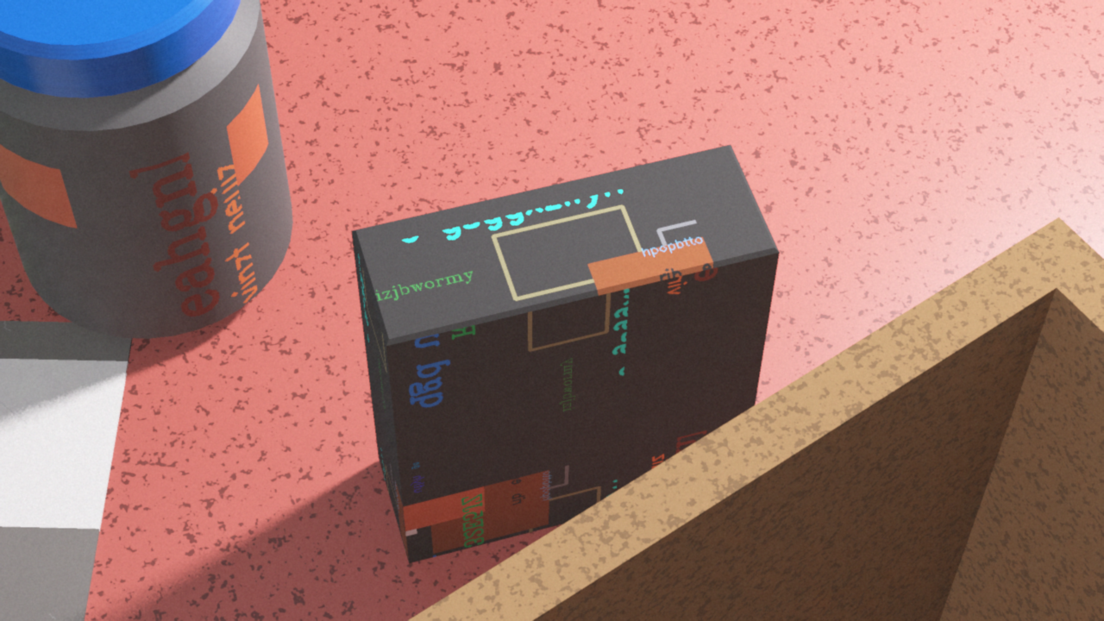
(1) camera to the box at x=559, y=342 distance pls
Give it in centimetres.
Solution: roughly 39.0 cm
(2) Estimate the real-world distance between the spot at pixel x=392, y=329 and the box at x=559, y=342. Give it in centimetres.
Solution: roughly 3.4 cm
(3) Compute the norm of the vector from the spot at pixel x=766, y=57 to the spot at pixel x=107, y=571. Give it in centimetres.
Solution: roughly 21.2 cm
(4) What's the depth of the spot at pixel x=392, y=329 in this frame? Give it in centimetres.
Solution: roughly 37.6 cm
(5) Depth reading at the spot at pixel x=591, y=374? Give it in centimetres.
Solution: roughly 40.3 cm
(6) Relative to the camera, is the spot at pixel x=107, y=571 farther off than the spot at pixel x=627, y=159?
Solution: nope
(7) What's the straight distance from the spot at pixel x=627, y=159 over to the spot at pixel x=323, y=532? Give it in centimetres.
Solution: roughly 12.5 cm
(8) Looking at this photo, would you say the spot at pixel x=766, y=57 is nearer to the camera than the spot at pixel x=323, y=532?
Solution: nope
